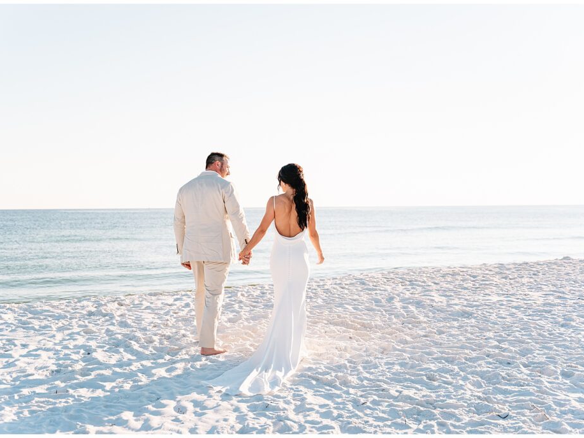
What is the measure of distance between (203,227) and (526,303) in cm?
531

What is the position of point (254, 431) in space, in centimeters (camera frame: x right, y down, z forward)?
(-28, 155, 368)

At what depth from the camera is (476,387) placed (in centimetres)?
457

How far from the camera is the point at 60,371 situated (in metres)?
4.98

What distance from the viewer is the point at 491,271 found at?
1131 centimetres

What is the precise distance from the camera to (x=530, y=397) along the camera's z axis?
4.29 meters

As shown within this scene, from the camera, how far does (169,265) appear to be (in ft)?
58.4

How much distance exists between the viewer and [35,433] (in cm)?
363

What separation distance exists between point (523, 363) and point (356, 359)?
1667 millimetres

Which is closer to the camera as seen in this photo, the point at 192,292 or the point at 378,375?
the point at 378,375

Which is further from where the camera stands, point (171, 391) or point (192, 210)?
point (192, 210)

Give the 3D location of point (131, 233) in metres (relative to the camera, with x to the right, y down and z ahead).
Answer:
(-12.29, 1.08, 38.47)

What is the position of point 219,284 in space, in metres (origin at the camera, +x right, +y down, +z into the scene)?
(-0.80, 0.71, 5.53)

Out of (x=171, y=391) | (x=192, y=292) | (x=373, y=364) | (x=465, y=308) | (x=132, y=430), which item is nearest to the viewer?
(x=132, y=430)

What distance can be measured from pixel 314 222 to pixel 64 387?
9.59ft

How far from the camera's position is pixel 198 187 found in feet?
17.9

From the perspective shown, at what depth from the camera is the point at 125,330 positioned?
661 cm

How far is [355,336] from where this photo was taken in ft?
20.8

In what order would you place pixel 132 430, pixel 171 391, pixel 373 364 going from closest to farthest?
pixel 132 430 → pixel 171 391 → pixel 373 364

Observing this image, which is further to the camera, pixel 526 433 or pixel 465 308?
pixel 465 308

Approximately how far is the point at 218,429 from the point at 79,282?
11884mm

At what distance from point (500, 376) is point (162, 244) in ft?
82.8

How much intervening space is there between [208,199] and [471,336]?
139 inches
